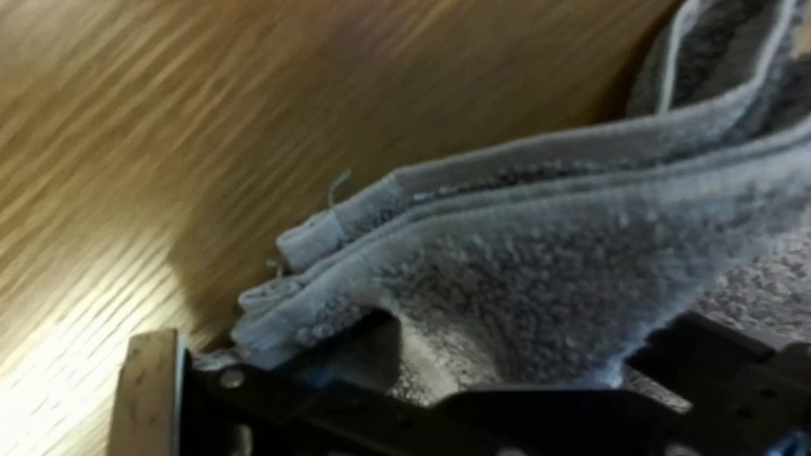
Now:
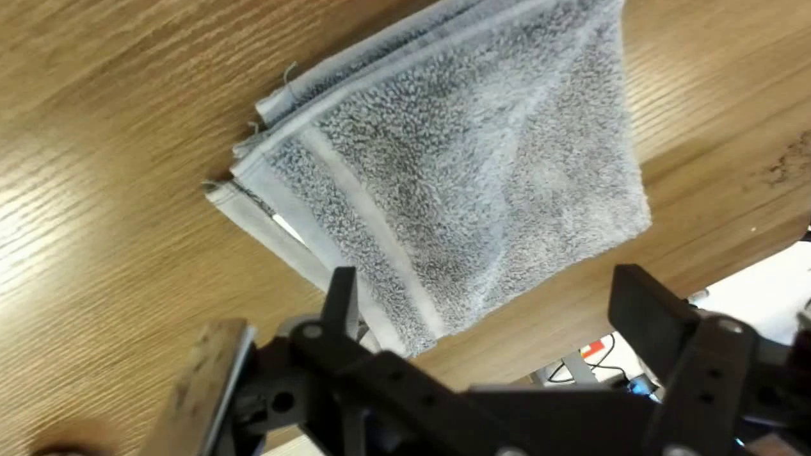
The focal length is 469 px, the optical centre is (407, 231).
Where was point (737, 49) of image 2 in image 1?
out of view
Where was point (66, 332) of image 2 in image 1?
out of view
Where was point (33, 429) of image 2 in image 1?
out of view
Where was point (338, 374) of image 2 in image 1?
on the gripper
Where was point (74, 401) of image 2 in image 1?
out of view
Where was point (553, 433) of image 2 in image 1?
on the gripper
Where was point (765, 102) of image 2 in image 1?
out of view
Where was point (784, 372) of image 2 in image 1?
on the gripper
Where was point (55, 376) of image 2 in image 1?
out of view
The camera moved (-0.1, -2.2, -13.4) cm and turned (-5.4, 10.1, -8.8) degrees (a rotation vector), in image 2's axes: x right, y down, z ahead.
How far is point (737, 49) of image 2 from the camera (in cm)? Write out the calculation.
Match in image 1: out of view, so can't triangulate
Depth by eye ≈ 21.9 cm
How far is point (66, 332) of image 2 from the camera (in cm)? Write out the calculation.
Match in image 1: out of view, so can't triangulate
Depth by eye ≈ 23.0 cm
